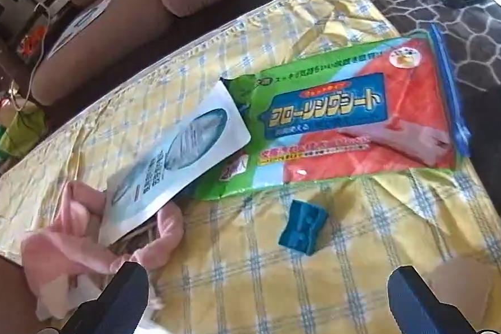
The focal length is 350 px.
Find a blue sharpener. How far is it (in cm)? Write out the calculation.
Position in the image: (302, 228)
Endpoints: (295, 252), (311, 203)
Size in pixels = sqrt((311 - 295)^2 + (252 - 203)^2) = 52 px
True size ≈ 3.3 cm
Distance = focal length * true size / size in pixels = 350 * 3.3 / 52 = 22.2 cm
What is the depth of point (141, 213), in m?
0.264
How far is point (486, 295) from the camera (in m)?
0.145
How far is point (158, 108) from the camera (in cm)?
40.3
